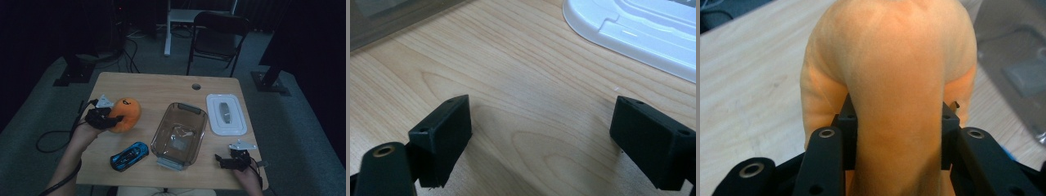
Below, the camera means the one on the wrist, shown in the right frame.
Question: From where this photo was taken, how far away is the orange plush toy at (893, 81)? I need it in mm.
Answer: That's 70 mm.

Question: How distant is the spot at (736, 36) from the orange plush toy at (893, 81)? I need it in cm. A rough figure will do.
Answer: Close to 41 cm.

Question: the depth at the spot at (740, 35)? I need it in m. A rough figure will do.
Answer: Roughly 0.35 m.

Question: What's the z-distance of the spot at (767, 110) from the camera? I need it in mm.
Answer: Depth: 275 mm.

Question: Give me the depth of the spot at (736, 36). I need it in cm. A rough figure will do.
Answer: 35 cm or so.

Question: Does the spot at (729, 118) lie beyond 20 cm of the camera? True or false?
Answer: True

